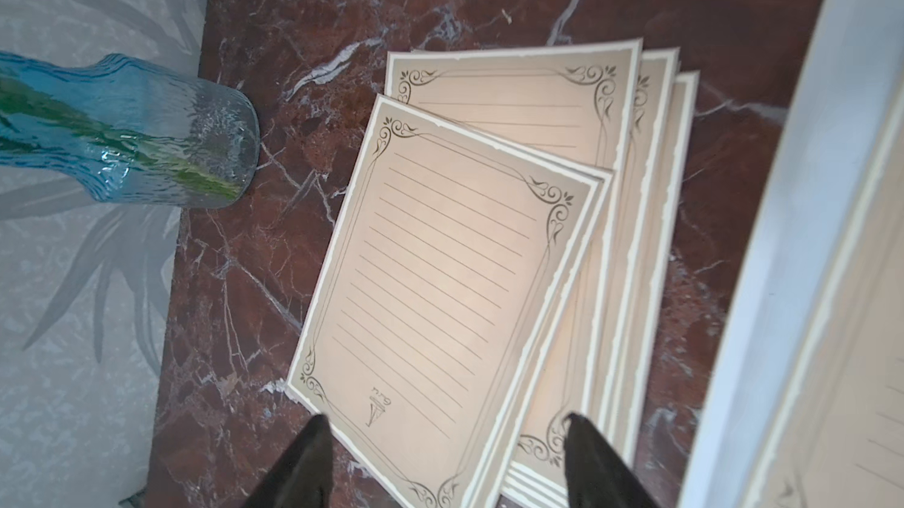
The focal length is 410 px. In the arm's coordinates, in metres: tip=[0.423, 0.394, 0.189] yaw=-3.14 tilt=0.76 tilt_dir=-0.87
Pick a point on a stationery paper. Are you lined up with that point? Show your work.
Stationery paper: pixel (465, 222)
Where the gripper would land if lowered vertically: (601, 318)
Offset right in the picture ≈ -0.091 m
Offset up in the picture ≈ 0.054 m
Picture right, in the arm's axes = (cos(yaw), sin(yaw)) = (cos(-3.14), sin(-3.14)) = (-1.000, -0.002)
Picture up, in the arm's axes = (-sin(yaw), cos(yaw)) = (0.002, -1.000)
Move = offset right * picture right + offset up * picture up = -0.091 * (-1.000, -0.002) + 0.054 * (0.002, -1.000) = (0.091, -0.054) m
New position = tip + move = (0.423, 0.394) + (0.091, -0.054) = (0.514, 0.340) m
Length of the move = sqrt(0.091^2 + (-0.054)^2) = 0.106 m
Lined up (within 0.02 m)? 0.106 >= 0.02, so no
